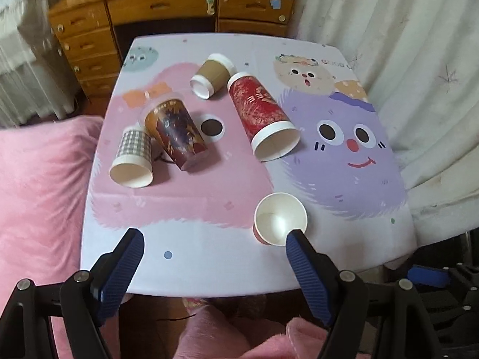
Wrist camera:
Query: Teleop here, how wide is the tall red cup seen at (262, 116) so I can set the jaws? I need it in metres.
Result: 0.074 m
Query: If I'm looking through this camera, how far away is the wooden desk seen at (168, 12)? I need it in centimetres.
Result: 81.7 cm
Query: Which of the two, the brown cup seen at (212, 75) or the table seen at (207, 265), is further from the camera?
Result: the brown cup
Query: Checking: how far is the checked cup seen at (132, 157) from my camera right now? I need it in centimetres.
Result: 32.6 cm
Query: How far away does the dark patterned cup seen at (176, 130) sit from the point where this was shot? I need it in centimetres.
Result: 35.0 cm
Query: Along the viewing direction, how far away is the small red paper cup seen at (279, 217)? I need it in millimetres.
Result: 358 mm
